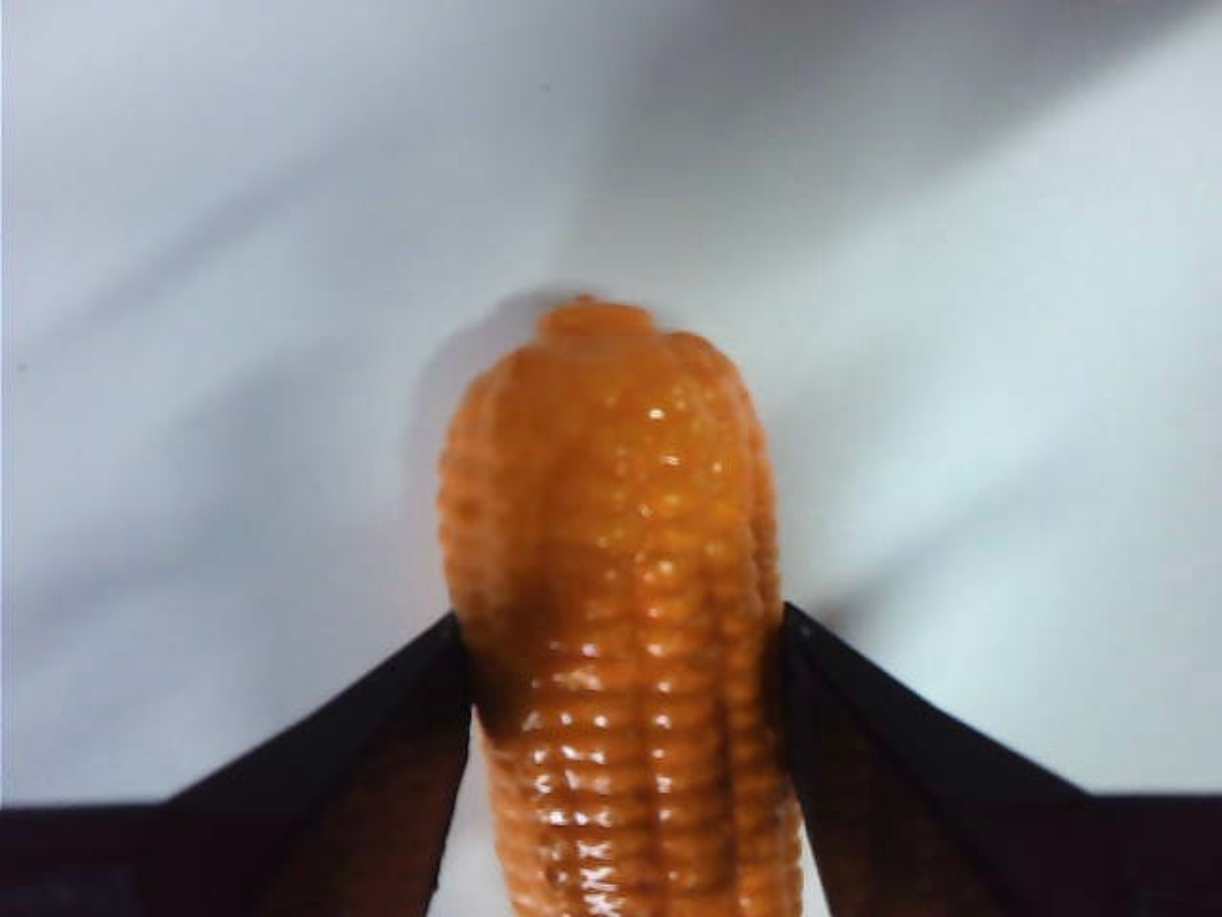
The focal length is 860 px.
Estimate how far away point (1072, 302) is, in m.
0.159
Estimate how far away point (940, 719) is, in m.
0.094
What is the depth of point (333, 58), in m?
0.149
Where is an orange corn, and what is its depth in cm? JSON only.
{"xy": [608, 526], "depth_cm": 10.8}
